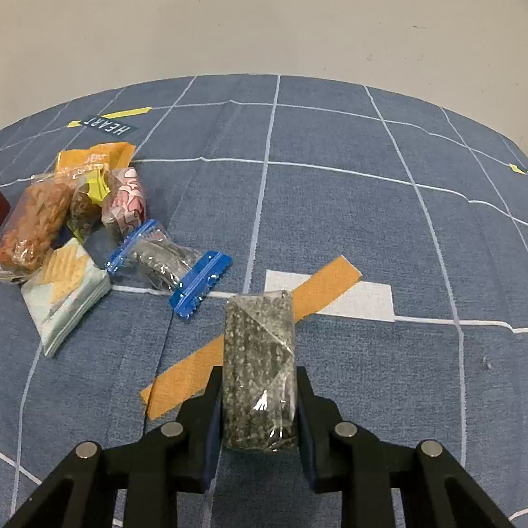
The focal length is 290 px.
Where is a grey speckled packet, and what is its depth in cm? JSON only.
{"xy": [258, 387], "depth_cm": 9.6}
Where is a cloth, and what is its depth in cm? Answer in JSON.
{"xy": [281, 183], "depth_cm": 19.7}
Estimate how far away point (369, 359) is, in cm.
13.4
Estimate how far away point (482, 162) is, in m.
0.236
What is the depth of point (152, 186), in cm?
20.1
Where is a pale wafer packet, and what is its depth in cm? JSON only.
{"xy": [69, 282], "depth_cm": 14.0}
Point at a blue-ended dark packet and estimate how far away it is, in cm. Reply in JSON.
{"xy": [186, 272], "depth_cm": 14.6}
